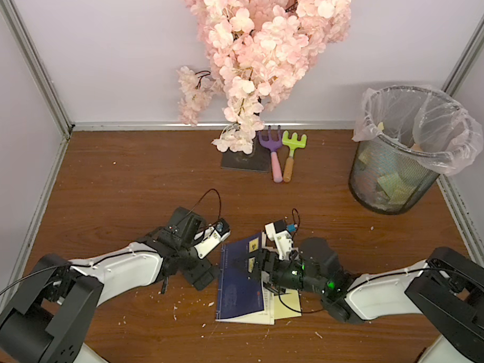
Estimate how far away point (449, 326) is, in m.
0.475
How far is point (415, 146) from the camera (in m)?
1.030
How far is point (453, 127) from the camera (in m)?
0.892
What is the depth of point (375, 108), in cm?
95.1
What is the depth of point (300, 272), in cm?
76.1
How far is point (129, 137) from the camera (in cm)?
124.1
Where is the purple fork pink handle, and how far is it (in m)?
(271, 144), 1.184 m
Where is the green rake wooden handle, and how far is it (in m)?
(293, 142), 1.184 m
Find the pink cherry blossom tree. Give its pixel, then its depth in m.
(253, 28), 0.674 m
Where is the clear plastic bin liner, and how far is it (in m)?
(425, 125), 0.957 m
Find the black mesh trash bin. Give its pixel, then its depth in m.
(407, 138), 1.033 m
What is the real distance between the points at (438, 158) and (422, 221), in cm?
27.4
